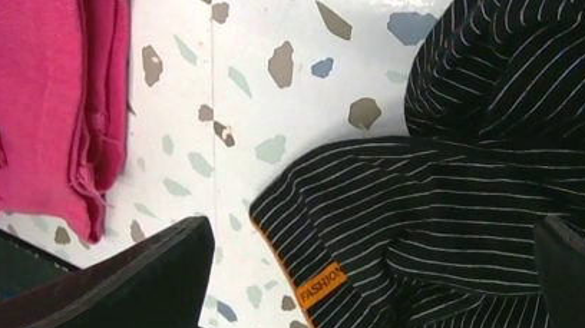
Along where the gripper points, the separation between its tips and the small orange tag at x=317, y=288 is 3.0 cm.
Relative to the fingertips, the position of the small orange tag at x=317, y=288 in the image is lower.
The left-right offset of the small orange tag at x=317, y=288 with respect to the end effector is 2.4 cm left.
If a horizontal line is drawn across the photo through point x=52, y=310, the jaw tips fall above it.
